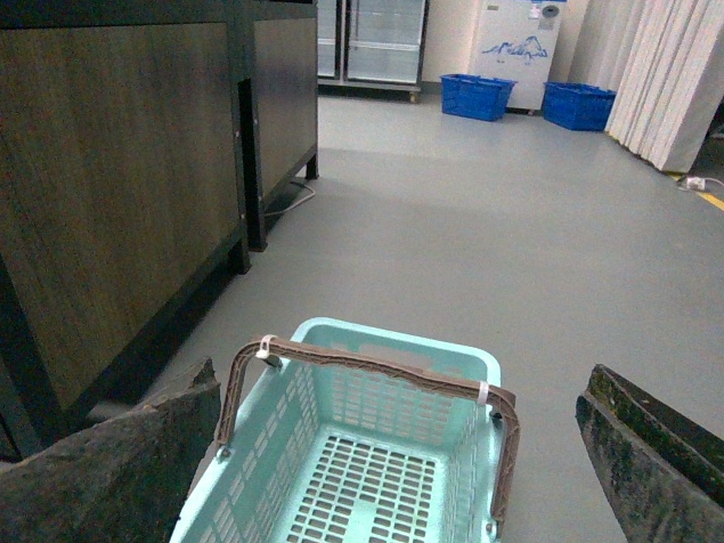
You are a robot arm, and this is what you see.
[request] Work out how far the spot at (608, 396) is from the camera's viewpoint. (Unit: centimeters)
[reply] 9.2 centimeters
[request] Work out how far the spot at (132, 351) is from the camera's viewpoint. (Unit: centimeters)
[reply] 69.7 centimeters
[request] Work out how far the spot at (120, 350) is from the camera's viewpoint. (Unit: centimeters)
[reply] 67.0 centimeters
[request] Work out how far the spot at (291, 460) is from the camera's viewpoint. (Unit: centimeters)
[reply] 62.2 centimeters
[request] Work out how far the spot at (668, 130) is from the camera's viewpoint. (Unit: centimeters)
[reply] 205.7 centimeters
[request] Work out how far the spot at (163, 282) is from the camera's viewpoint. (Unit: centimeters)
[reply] 78.6 centimeters
